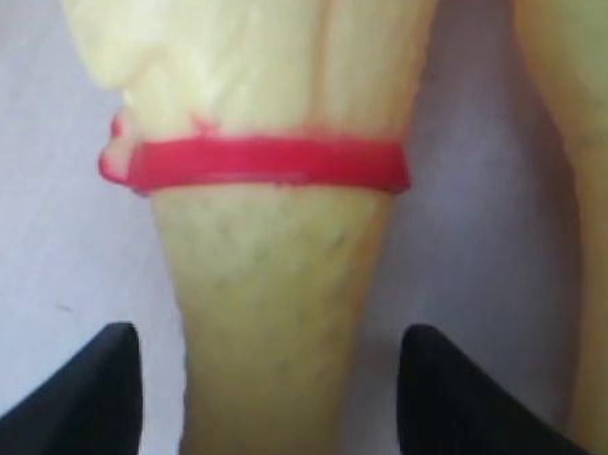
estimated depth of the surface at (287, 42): 9 centimetres.
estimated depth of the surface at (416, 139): 14 centimetres.
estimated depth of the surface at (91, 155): 16 centimetres.
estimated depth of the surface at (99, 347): 10 centimetres.
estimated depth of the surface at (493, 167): 14 centimetres.
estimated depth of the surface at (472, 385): 10 centimetres.
